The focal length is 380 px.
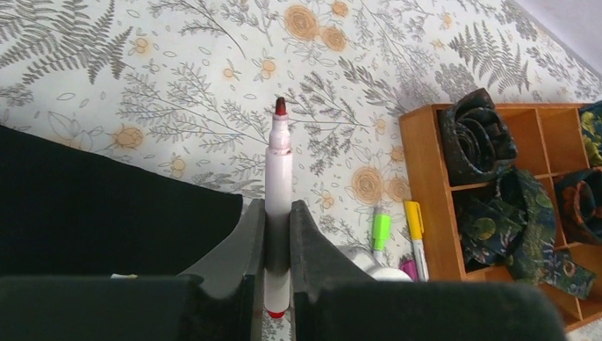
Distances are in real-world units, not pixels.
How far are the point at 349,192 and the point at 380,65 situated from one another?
0.153m

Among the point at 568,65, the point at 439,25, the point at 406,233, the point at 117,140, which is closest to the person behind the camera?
the point at 117,140

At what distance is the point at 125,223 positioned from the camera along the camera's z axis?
26.3cm

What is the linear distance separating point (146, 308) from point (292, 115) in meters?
0.344

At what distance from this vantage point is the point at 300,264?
85 millimetres

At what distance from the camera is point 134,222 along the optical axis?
26.7 cm

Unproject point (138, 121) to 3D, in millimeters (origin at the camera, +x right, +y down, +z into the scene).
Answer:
(-134, -40, 304)

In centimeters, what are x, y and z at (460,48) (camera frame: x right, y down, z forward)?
(20.7, -15.9, 49.4)

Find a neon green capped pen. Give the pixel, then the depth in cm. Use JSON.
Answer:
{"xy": [382, 228], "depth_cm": 38.2}

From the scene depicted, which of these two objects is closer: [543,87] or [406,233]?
[406,233]

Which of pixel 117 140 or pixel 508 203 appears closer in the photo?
pixel 117 140

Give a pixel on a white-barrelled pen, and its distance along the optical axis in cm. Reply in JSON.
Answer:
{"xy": [278, 160], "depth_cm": 11.6}

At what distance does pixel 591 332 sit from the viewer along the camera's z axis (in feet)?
1.714

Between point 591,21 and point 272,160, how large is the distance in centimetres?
67.1

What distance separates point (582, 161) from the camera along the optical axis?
49.6 cm

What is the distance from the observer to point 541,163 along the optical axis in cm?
46.2

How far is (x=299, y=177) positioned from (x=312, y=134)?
4.6 centimetres

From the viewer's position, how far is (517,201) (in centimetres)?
38.2

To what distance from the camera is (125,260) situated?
0.848ft
